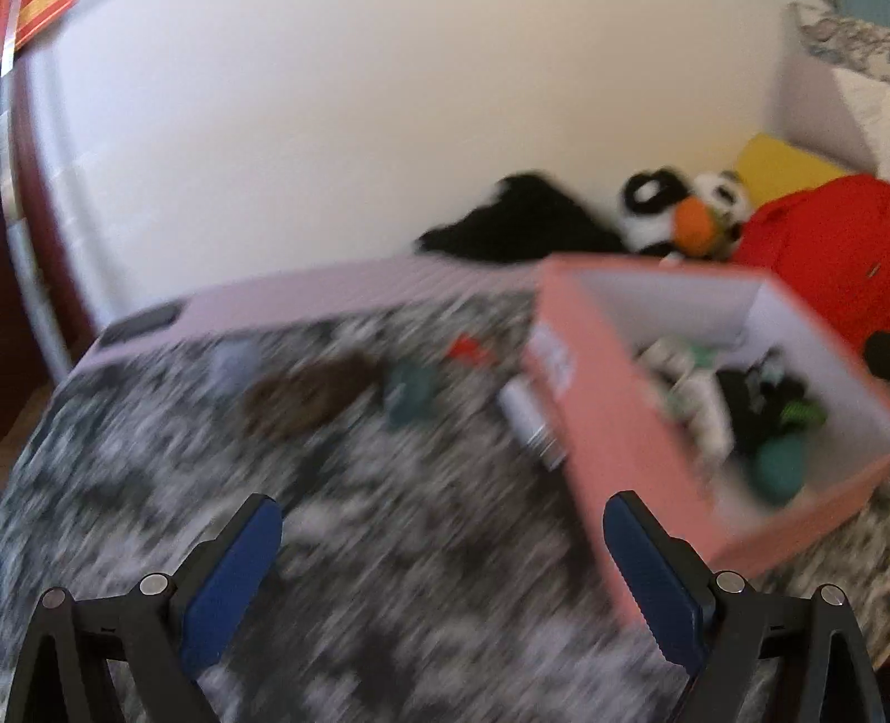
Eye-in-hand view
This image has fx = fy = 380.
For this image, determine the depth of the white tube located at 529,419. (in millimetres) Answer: I'd estimate 326 millimetres.
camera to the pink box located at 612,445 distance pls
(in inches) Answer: Depth: 9.5 inches.
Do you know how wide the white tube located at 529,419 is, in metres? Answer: Looks like 0.031 metres.
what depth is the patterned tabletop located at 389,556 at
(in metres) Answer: Maybe 0.261 metres.
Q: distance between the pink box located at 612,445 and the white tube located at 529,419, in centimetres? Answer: My estimate is 9.5 centimetres.
